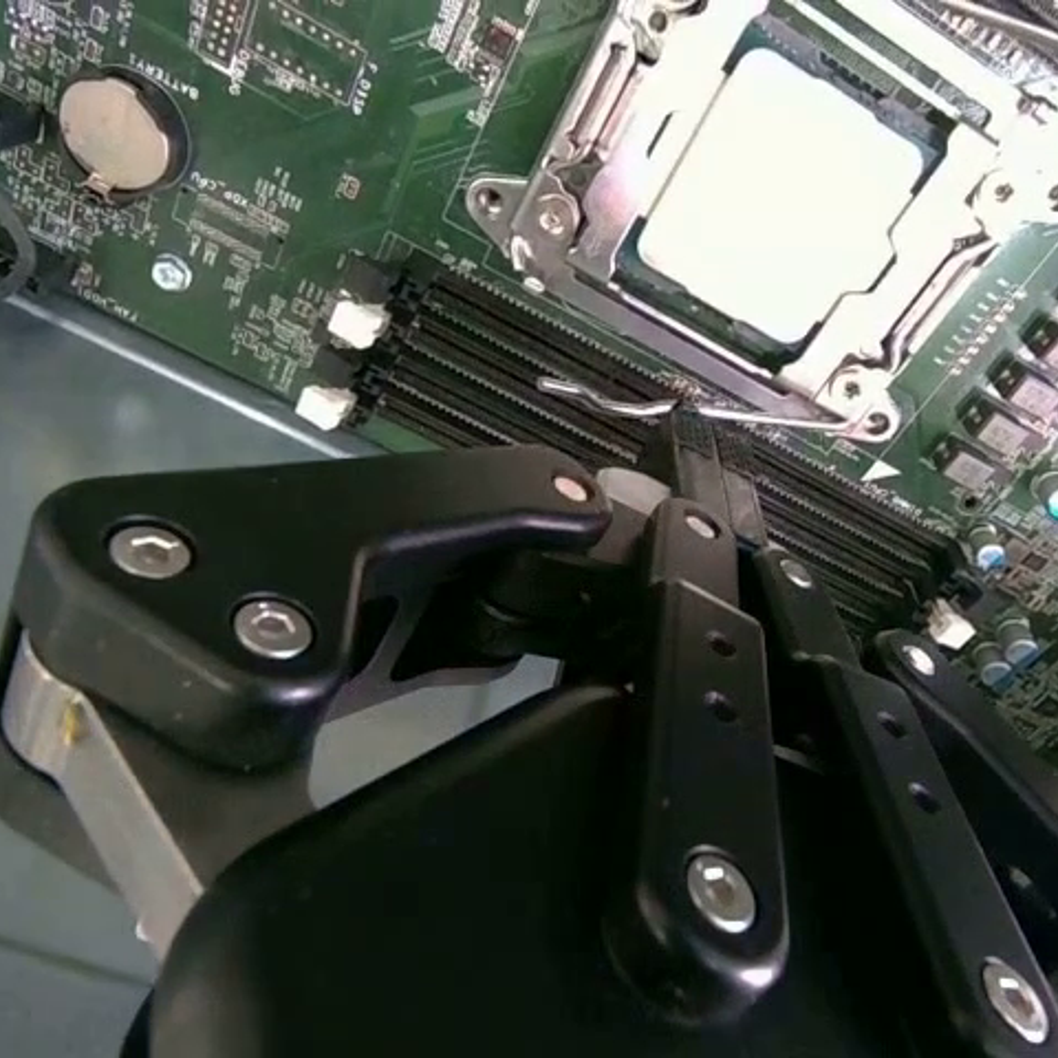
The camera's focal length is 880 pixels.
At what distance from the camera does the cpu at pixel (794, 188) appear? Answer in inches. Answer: 6.3
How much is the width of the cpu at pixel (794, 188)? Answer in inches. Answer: 1.7
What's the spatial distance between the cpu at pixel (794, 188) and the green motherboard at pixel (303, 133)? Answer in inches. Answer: 3.7
